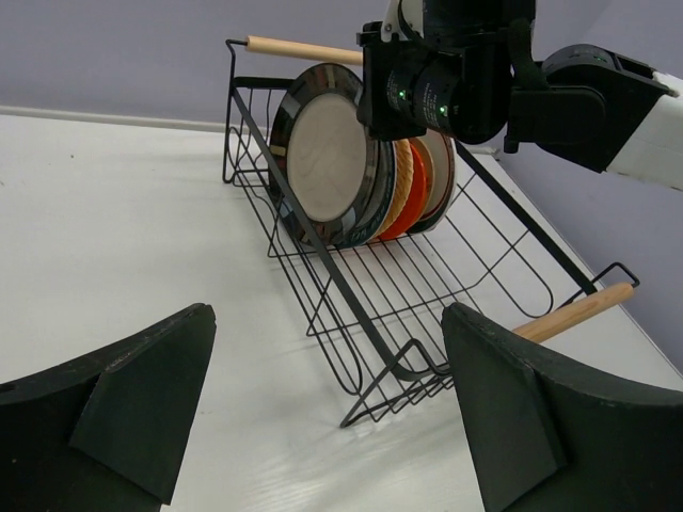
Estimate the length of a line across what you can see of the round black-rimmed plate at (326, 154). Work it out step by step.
Actual size ≈ 21.5 cm
Edge pixels: (303, 73), (350, 238)
Size in the image = √((350 − 303)² + (238 − 73)²) = 172 px
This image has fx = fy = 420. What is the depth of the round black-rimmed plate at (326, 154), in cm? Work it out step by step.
Depth = focal length × actual size ÷ size in the image = 420 × 21.5 ÷ 172 = 52.5 cm
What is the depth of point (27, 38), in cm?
52.7
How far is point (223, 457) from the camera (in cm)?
37.1
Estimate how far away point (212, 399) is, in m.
0.402
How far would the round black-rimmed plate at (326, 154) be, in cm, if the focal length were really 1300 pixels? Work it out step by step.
Depth = focal length × actual size ÷ size in the image = 1300 × 21.5 ÷ 172 = 162.5 cm
